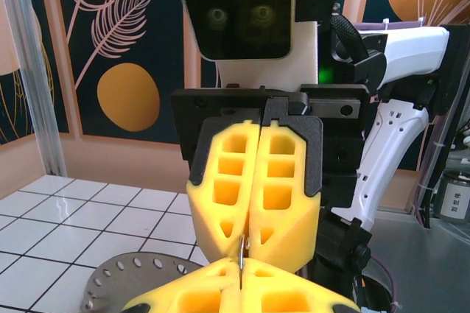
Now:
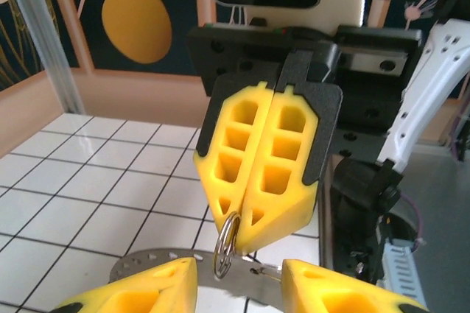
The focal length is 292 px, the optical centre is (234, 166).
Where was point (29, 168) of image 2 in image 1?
[1, 226]
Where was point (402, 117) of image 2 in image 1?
[363, 179]
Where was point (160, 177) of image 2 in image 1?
[137, 238]
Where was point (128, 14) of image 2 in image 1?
[121, 88]
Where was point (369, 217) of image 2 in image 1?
[344, 279]
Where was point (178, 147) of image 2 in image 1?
[158, 210]
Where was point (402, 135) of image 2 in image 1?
[365, 196]
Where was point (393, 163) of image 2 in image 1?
[361, 221]
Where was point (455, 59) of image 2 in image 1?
[401, 129]
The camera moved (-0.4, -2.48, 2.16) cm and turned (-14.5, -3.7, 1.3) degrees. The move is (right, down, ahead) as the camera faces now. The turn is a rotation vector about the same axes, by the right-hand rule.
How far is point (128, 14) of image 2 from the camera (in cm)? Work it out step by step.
In image 1: (121, 88)
Lens distortion: small
With the camera's turn undone = (121, 88) rotated by (14.5, 3.7, -1.3) degrees = (129, 7)
Shift in y = 7 - 14 = -7 px, too small to triangulate
Depth ≈ 68.5 cm
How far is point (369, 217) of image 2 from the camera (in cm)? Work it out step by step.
In image 1: (344, 279)
Lens distortion: small
With the camera's turn undone = (344, 279) rotated by (14.5, 3.7, -1.3) degrees = (360, 199)
Shift in y = 199 - 217 = -18 px
Pixels from centre = 199 - 166 = 33 px
Depth = (focal length × move down - pixels from centre × move ahead) / shift = (292 × (-2.48) - 33 × 2.16) / (-18) = (-724.16 - 71.28) / (-18) = -795.44 / (-18) = 44.2 cm
